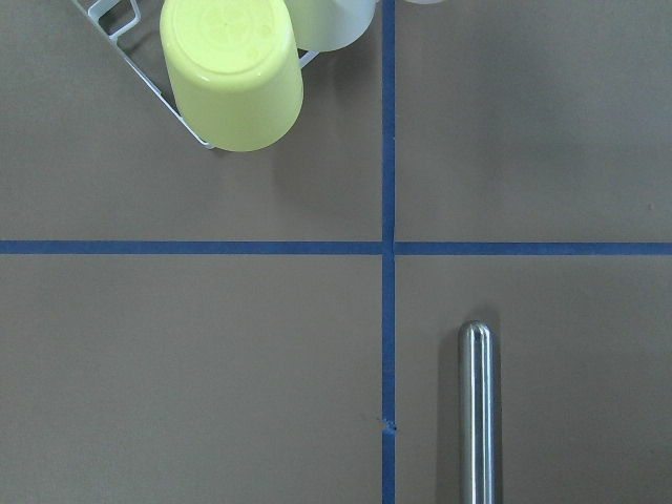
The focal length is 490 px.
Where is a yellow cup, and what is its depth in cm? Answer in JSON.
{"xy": [229, 49], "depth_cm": 21.1}
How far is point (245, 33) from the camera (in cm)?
21.2
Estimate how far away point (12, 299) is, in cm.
36.1
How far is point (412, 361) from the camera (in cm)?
37.1
